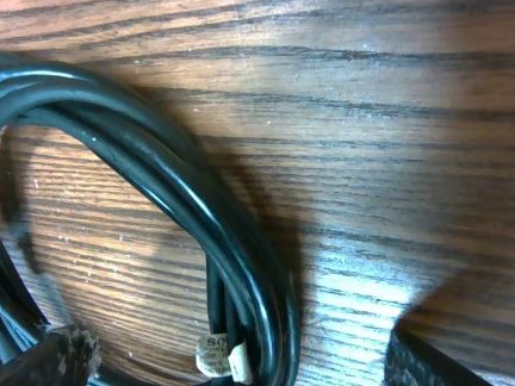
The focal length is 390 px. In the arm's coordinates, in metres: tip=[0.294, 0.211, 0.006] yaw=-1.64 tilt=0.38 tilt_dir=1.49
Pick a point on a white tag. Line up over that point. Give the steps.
White tag: at (213, 367)
Spot straight below the gripper: (250, 333)
Gap right in the picture: about -0.008 m
Gap up in the picture: about -0.011 m
Picture right, in the arm's axes = (cos(yaw), sin(yaw)) = (cos(-1.64), sin(-1.64)) = (-0.069, -0.998)
Picture up, in the arm's axes = (-sin(yaw), cos(yaw)) = (0.998, -0.069)
Move = gap right * picture right + gap up * picture up = -0.008 * (-0.069, -0.998) + (-0.011) * (0.998, -0.069) = (-0.010, 0.009) m
New position = tip + move = (0.294, 0.211) + (-0.010, 0.009) = (0.284, 0.220) m
Length of the move = sqrt((-0.010)^2 + 0.009^2) = 0.013 m
Lined up to begin with (within 0.02 m)? 0.013 < 0.02, so yes
